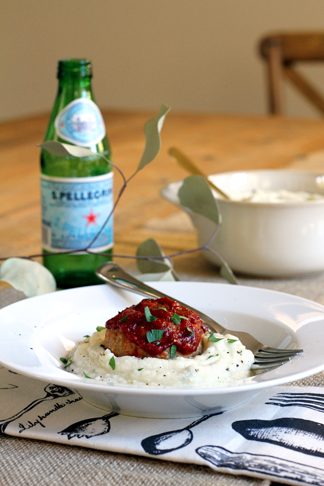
Q1. What's the depth of the gold spoon in this frame, in millimetres? Tell me briefly.
A1. Somewhere near 838 mm.

Q2. How far apart, point to point, are the fork handle near (145, 290) and the gold spoon near (193, 168), in millimetres? Tell me briefly.
A2. Best guess: 194 mm.

Q3. Estimate how far from the lens the fork handle is. In millimetres, please. Tell me briefly.
A3. It's roughly 681 mm from the lens.

